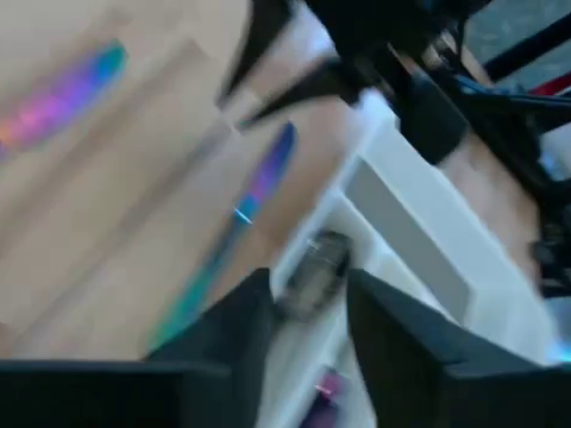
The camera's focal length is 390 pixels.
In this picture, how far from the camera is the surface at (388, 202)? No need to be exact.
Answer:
15 in
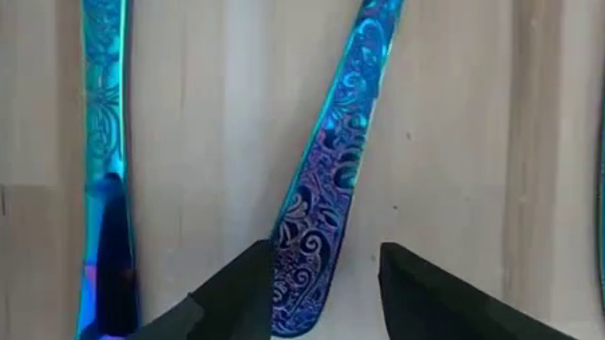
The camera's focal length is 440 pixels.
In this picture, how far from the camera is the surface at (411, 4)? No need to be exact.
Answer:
4 in
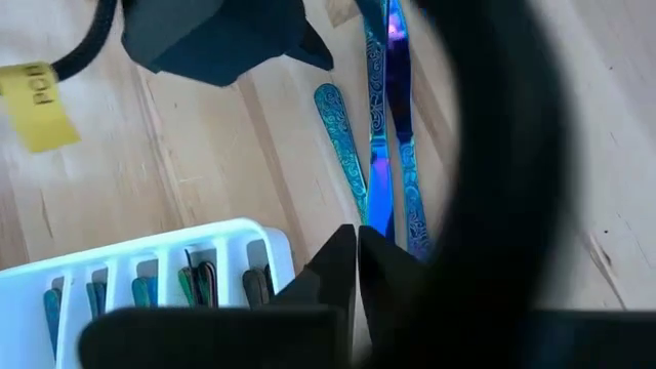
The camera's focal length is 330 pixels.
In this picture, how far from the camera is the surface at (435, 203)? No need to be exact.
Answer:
9 in
